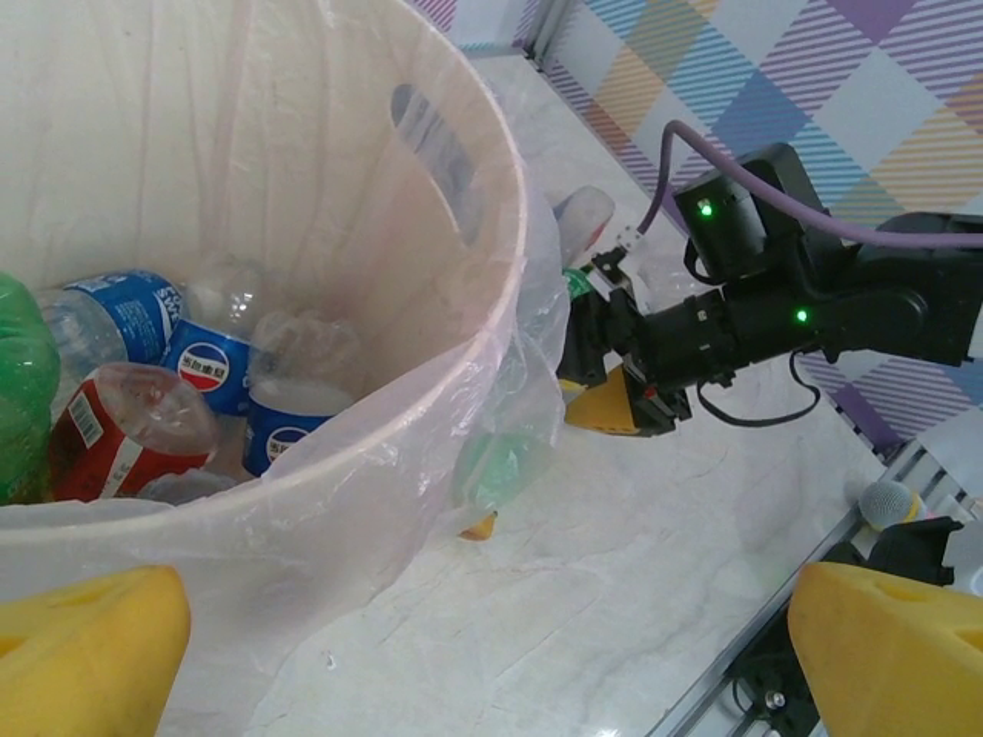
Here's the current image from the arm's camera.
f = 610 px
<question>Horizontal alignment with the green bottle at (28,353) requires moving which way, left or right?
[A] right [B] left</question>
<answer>[B]</answer>
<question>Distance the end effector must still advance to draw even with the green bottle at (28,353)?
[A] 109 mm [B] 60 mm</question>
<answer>[A]</answer>
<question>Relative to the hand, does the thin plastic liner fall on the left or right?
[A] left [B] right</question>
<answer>[A]</answer>
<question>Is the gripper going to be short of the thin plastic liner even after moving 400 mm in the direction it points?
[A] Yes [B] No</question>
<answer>[B]</answer>
